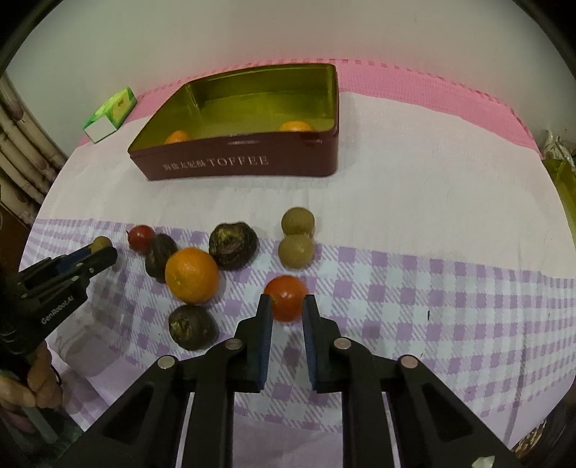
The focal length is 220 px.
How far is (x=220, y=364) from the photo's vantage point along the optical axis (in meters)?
0.067

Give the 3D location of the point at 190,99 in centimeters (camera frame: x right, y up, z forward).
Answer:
(-15.8, 23.8, 28.6)

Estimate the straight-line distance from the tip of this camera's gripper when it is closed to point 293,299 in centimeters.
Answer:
0.5

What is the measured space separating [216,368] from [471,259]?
205mm

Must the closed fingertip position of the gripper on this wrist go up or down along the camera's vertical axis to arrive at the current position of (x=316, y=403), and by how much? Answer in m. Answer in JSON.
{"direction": "down", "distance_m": 0.071}

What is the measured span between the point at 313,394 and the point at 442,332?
0.105 meters

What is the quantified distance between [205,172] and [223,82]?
7.22 inches

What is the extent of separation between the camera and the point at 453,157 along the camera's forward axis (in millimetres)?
194

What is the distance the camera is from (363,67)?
0.298m

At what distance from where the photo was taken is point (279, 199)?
19.4cm

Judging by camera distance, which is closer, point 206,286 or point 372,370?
point 372,370

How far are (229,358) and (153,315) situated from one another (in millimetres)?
134

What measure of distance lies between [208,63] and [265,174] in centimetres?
40.9

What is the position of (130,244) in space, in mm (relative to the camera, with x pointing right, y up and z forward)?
(-151, -1, 177)

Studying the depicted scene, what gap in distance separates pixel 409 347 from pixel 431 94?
1.262ft

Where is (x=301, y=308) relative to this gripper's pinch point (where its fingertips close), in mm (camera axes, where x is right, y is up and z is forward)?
(8, -4, 6)

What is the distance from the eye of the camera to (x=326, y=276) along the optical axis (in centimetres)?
15.9

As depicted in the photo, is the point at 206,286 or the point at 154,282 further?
the point at 154,282

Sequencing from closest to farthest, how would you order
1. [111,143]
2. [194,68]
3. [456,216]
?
1. [456,216]
2. [111,143]
3. [194,68]

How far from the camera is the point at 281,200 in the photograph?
19.3 centimetres

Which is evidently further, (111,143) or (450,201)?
(111,143)

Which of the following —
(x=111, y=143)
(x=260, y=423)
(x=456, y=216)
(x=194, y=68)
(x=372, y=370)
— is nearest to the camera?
(x=372, y=370)

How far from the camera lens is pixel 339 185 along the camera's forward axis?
0.632 ft

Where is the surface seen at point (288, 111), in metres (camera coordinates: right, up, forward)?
(0.002, 0.172, 0.254)

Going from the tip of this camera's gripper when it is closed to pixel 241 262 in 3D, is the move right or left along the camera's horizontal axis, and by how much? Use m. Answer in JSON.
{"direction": "left", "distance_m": 0.034}

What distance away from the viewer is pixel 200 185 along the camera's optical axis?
0.706ft

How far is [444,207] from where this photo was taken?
170 millimetres
